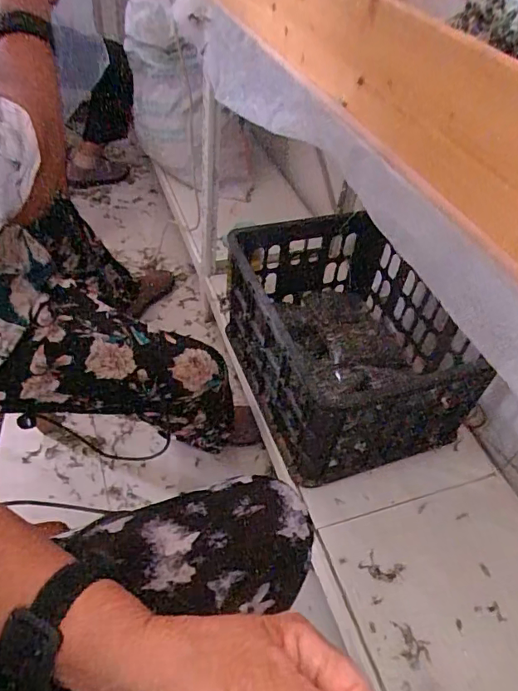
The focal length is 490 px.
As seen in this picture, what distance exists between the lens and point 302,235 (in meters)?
1.048

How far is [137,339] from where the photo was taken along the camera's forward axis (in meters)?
0.639

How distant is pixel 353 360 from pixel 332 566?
1.250 ft

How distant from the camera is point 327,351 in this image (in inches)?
39.52

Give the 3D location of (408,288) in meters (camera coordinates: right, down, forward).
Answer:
(0.314, -0.119, 1.022)

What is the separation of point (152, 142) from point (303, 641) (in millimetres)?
1446

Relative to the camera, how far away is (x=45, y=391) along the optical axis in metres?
0.586

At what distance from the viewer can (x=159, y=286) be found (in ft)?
4.702

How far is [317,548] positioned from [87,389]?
436mm

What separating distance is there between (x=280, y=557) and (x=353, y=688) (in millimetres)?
252

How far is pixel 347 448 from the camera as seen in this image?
87.1 centimetres

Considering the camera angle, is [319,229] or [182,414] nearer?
[182,414]

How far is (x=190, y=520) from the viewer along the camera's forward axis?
457mm

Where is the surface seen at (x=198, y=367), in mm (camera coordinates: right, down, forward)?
(-80, 29, 648)

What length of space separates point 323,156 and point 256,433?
2.372 feet

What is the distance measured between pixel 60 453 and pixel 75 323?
51.0 centimetres

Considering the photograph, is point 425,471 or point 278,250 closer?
point 425,471

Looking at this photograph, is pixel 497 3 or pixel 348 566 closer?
pixel 497 3

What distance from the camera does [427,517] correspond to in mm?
836

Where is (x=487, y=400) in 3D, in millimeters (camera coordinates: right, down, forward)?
(463, 112, 988)

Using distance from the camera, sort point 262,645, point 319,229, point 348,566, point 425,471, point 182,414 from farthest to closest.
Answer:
point 319,229 → point 425,471 → point 348,566 → point 182,414 → point 262,645

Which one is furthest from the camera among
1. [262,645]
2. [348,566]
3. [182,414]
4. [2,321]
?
[348,566]

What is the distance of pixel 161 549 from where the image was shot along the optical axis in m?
0.431
